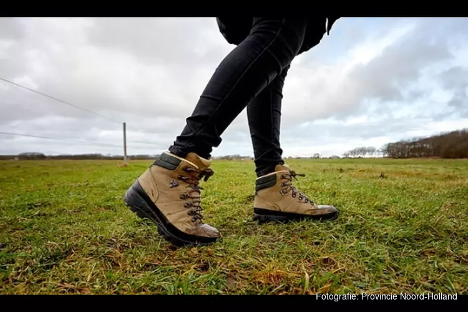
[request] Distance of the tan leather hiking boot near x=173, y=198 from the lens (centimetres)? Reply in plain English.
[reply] From the viewpoint of this photo, the tan leather hiking boot near x=173, y=198 is 77.6 centimetres away.
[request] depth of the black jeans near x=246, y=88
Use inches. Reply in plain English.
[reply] The depth of the black jeans near x=246, y=88 is 29.2 inches.
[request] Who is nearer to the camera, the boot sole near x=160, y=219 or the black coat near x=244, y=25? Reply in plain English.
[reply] Between the boot sole near x=160, y=219 and the black coat near x=244, y=25, the one that comes first in depth is the boot sole.
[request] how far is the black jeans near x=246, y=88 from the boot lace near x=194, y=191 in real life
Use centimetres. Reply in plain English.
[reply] The vector from the boot lace near x=194, y=191 to the black jeans near x=246, y=88 has a length of 30.9 centimetres.
